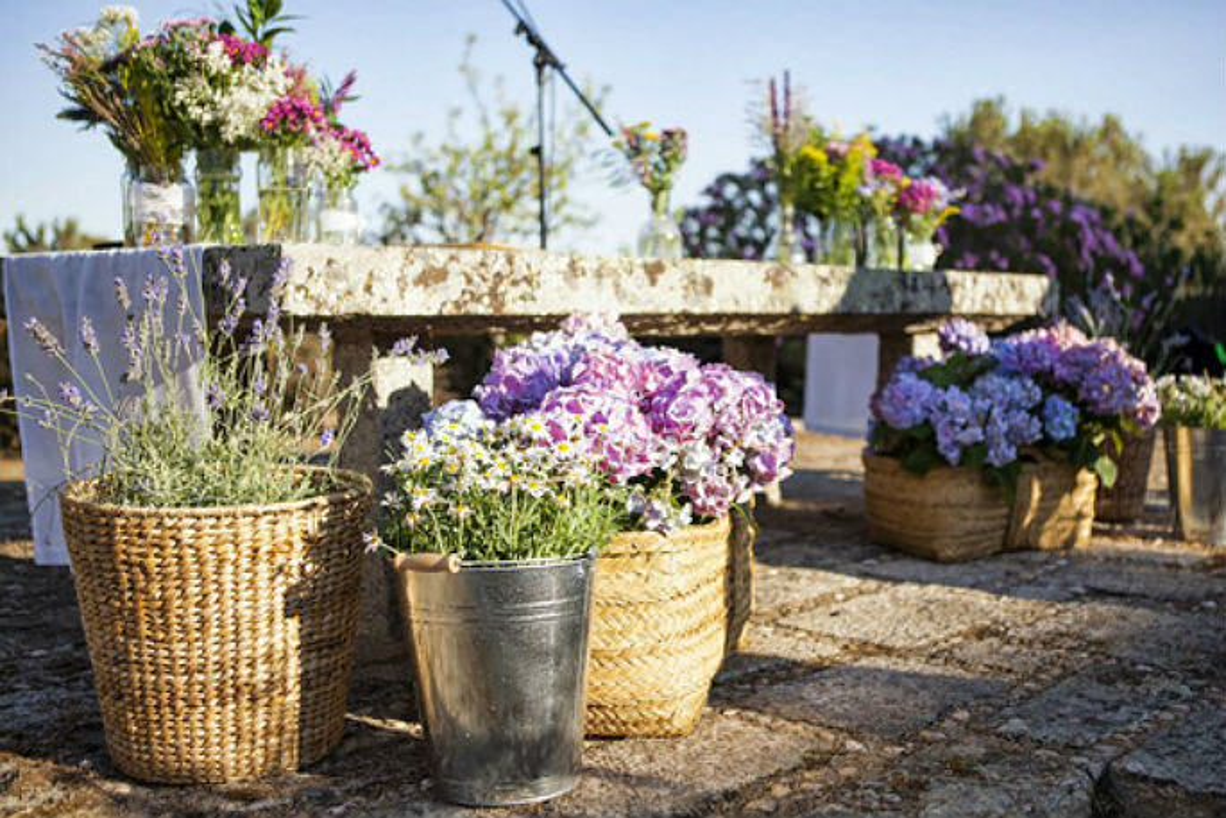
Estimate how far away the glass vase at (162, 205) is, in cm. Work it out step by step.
Endpoints: (131, 172), (131, 246)
True span: about 20.3 cm
Span in the image = 246 - 172 = 74 px
Focal length: about 1190 px
Distance from the camera = focal length * true span / span in the image = 1190 * 20.3 / 74 = 326.4 cm
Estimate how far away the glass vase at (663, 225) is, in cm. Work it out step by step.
Endpoints: (662, 191), (662, 259)
True span: about 24.6 cm
Span in the image = 259 - 191 = 68 px
Distance from the camera = focal length * true span / span in the image = 1190 * 24.6 / 68 = 430.5 cm
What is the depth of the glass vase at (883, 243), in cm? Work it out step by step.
Endpoints: (888, 217), (888, 269)
True span: about 22.0 cm
Span in the image = 269 - 217 = 52 px
Distance from the camera = focal length * true span / span in the image = 1190 * 22.0 / 52 = 503.5 cm
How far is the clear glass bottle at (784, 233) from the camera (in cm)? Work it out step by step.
Endpoints: (788, 202), (788, 263)
True span: about 24.9 cm
Span in the image = 263 - 202 = 61 px
Distance from the camera = focal length * true span / span in the image = 1190 * 24.9 / 61 = 485.8 cm
